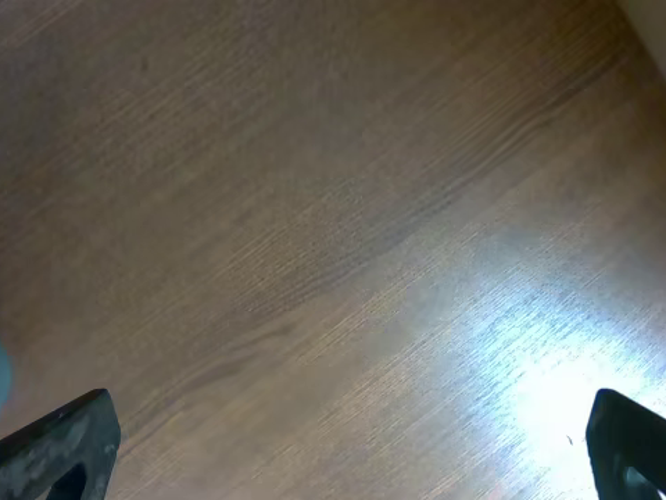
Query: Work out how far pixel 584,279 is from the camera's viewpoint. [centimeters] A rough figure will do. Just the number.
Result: 37
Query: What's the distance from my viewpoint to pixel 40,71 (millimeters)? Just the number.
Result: 325
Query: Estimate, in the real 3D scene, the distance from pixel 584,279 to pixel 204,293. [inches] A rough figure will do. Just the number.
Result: 12
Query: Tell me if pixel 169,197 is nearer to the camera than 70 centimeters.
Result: Yes.
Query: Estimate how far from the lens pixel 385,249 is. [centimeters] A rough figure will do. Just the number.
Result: 35
